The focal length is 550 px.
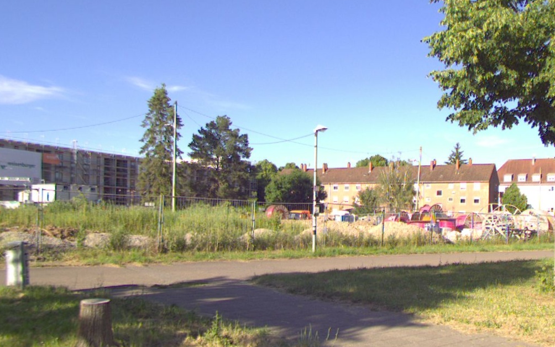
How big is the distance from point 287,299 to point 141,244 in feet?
29.3

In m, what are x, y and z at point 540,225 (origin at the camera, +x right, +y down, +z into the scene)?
(18.25, 3.43, 36.70)

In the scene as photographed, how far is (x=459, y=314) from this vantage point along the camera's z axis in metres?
7.91

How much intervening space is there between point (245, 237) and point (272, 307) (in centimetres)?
1135

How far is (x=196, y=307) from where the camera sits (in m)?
8.48

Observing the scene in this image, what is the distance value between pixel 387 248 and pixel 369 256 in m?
2.28

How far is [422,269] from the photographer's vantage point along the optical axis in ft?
49.3

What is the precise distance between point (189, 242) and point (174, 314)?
1116cm

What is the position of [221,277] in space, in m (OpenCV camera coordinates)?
(-1.28, 2.31, 12.61)

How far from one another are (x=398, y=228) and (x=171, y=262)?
1781cm

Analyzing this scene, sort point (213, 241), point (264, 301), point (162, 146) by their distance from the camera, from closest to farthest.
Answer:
point (264, 301)
point (213, 241)
point (162, 146)

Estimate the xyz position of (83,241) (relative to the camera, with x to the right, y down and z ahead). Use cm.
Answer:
(-566, 193, 1639)

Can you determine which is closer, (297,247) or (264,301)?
(264,301)

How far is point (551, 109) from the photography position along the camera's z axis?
12.2m

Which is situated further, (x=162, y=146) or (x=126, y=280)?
(x=162, y=146)

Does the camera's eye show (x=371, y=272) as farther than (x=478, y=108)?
Yes

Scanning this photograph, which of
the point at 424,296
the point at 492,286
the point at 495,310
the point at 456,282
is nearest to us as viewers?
the point at 495,310

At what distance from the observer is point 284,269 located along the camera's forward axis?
48.6 ft

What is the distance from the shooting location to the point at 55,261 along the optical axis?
1464 centimetres

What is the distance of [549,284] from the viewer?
38.4ft

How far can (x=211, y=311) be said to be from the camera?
8004 millimetres

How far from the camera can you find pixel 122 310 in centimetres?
763

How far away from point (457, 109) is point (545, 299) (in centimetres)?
429
